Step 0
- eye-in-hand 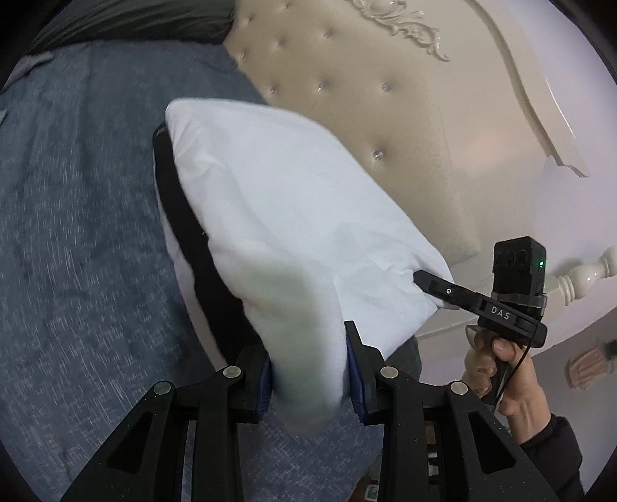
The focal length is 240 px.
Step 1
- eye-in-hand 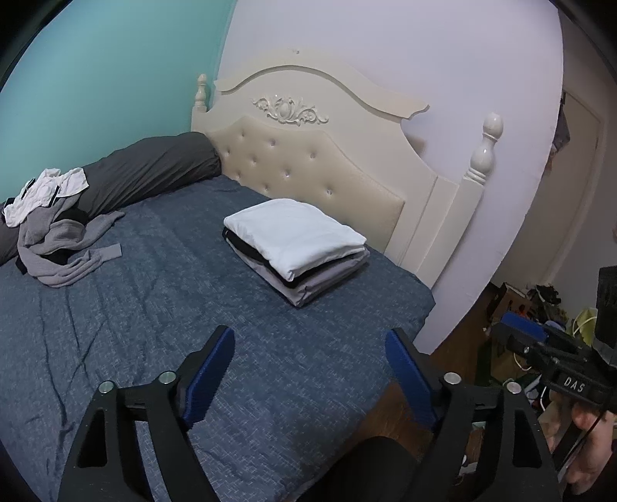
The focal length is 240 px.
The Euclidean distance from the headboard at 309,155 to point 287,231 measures 357 millimetres.
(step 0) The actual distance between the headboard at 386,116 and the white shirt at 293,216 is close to 311 millimetres.
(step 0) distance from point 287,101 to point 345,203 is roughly 371 millimetres
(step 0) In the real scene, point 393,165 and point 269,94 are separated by 318 millimetres, point to point.
